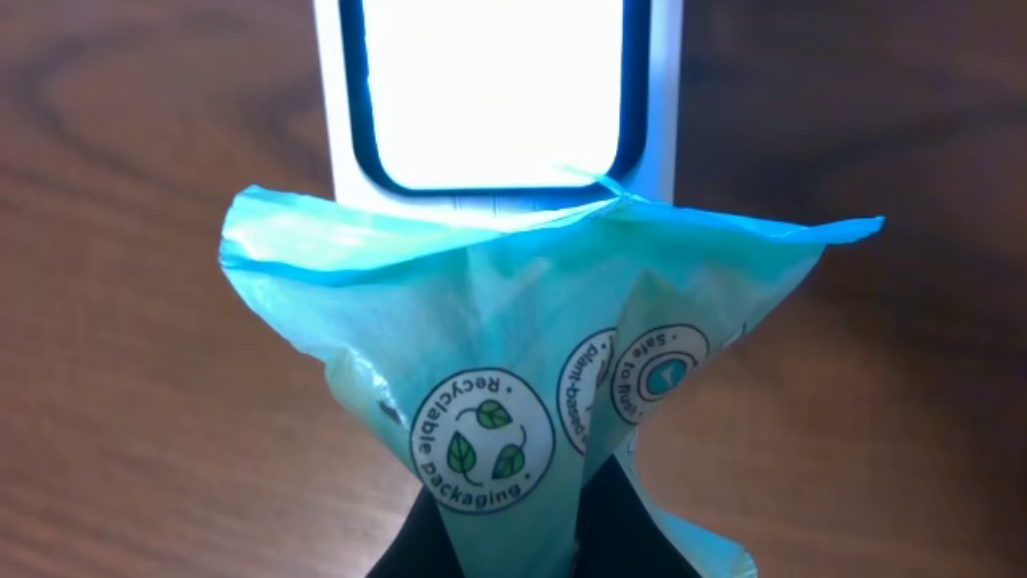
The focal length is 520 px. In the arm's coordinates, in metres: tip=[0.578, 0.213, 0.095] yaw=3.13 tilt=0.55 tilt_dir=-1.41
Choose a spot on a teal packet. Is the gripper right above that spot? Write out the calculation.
Teal packet: at (507, 334)
Going straight down, the gripper lands at: (536, 412)
Offset right in the picture ≈ 0.004 m
Offset up in the picture ≈ 0.025 m
Picture right, in the arm's axes = (cos(yaw), sin(yaw)) = (cos(3.13), sin(3.13)) = (-1.000, 0.012)
Picture up, in the arm's axes = (-sin(yaw), cos(yaw)) = (-0.012, -1.000)
Move = offset right · picture right + offset up · picture up = 0.004 · (-1.000, 0.012) + 0.025 · (-0.012, -1.000) = (-0.004, -0.025) m
Goal = tip + move = (0.578, 0.213) + (-0.004, -0.025) = (0.574, 0.188) m
Distance to move = √((-0.004)² + (-0.025)²) = 0.025 m
Lined up (within 0.02 m)? 0.025 ≥ 0.02, so no
